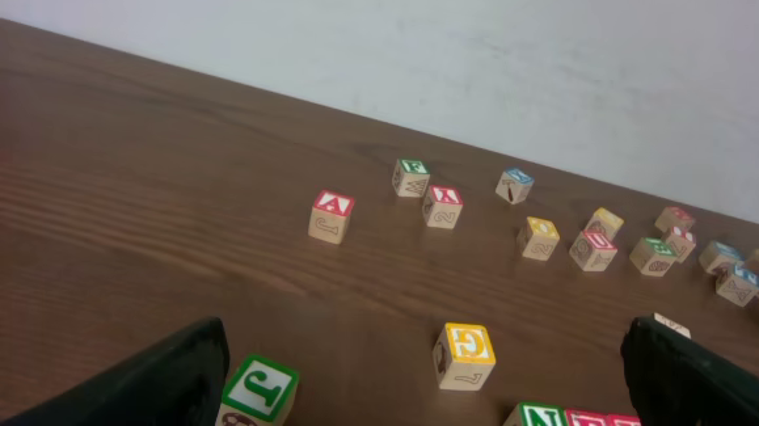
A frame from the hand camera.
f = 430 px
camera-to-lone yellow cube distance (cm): 27.1
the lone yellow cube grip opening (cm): 4.3
